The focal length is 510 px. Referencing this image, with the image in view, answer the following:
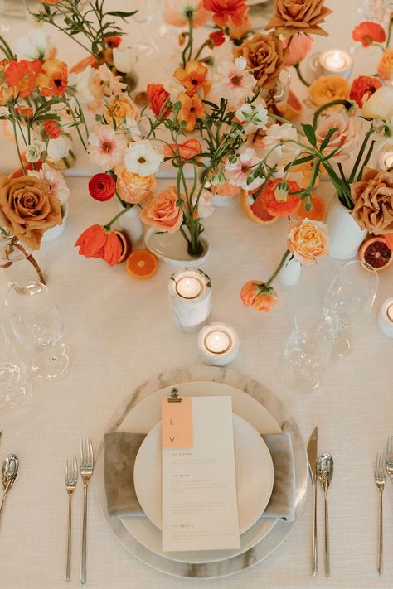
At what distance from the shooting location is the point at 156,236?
1.27m

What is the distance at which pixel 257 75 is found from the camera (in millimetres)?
1082

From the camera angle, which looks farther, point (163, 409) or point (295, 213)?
point (295, 213)

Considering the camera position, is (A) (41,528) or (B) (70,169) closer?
(A) (41,528)

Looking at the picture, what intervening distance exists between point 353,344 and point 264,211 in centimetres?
40

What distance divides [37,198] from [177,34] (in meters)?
0.96

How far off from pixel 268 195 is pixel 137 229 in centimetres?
35

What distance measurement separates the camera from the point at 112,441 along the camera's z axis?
102 cm

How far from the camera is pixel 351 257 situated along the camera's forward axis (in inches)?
50.3

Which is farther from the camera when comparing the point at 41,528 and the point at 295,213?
the point at 295,213

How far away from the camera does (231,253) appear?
130 cm

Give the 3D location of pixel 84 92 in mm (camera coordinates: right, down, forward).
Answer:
(-233, -423, 1061)

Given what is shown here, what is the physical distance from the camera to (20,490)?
102cm

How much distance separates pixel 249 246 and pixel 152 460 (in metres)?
0.59

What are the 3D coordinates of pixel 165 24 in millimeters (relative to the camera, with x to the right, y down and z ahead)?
(-99, -857, 1609)

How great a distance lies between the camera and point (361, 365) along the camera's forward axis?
3.79 ft

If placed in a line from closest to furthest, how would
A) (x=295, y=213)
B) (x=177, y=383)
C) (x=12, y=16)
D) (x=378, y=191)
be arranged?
(x=378, y=191) < (x=177, y=383) < (x=295, y=213) < (x=12, y=16)

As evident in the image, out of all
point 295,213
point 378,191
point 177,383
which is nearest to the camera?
point 378,191

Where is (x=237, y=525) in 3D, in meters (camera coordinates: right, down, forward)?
(0.08, 0.43, 0.94)

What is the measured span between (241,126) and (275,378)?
552 mm

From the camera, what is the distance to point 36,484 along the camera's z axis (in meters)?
1.02

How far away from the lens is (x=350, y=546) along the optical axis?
982 mm

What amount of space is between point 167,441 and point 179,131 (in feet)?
1.93
